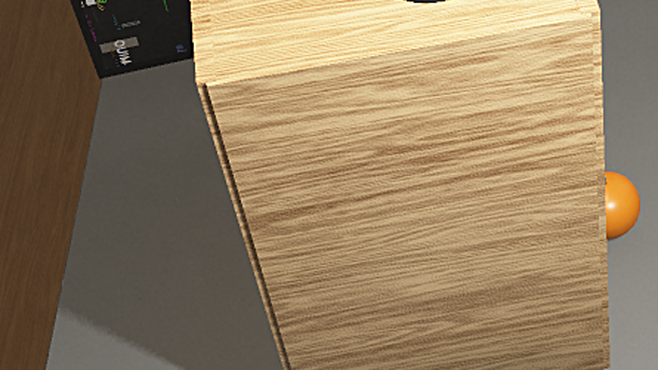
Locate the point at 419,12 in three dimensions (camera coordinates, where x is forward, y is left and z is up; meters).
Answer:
(1.039, -0.062, 0.118)

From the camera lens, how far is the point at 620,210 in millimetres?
1365

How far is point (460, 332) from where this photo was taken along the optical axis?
124.2 cm

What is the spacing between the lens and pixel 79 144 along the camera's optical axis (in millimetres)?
2938

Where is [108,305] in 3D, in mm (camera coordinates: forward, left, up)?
(1447, 207, -114)

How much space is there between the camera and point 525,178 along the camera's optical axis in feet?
3.665

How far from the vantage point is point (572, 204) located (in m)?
1.144

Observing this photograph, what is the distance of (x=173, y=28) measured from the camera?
1522mm

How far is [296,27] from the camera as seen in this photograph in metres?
1.048

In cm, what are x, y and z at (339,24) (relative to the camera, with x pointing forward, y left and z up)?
(104.3, -0.7, 10.9)

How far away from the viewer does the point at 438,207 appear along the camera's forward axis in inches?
44.50

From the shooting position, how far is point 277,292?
3.871 ft
